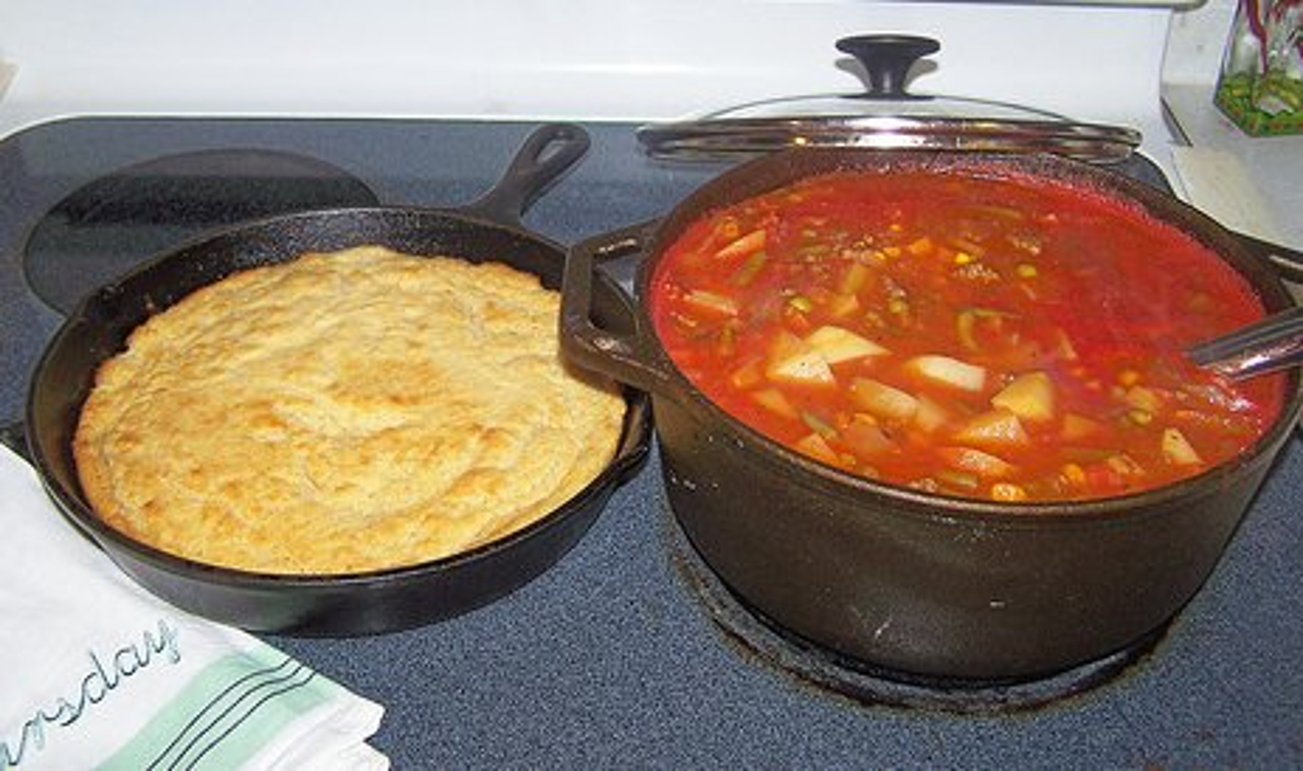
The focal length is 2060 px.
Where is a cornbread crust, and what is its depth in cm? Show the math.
Pixel: (344, 417)
Opposite edges: (74, 445), (614, 389)
Apparent span = sqrt((614 - 74)**2 + (445 - 389)**2) = 543 px
Physical span ~ 24.5 cm
Depth = focal length * physical span / apparent span = 2060 * 24.5 / 543 = 92.9 cm
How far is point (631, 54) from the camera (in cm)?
125.3
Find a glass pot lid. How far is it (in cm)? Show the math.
Pixel: (882, 119)
Opposite edges: (640, 130), (1135, 130)
Apparent span = 1135 - 640 = 495 px
Physical span ~ 25.0 cm
Depth = focal length * physical span / apparent span = 2060 * 25.0 / 495 = 104.0 cm
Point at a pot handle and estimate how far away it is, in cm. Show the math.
Pixel: (581, 319)
Opposite edges: (589, 240), (620, 381)
Apparent span = sqrt((620 - 589)**2 + (381 - 240)**2) = 144 px
Physical span ~ 5.8 cm
Depth = focal length * physical span / apparent span = 2060 * 5.8 / 144 = 83.0 cm
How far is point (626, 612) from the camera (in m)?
0.896
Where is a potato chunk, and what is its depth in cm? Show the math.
Pixel: (946, 372)
Opposite edges: (904, 364), (983, 381)
Apparent span = sqrt((983 - 904)**2 + (381 - 364)**2) = 81 px
Physical span ~ 3.3 cm
Depth = focal length * physical span / apparent span = 2060 * 3.3 / 81 = 83.9 cm
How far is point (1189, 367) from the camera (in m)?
0.840
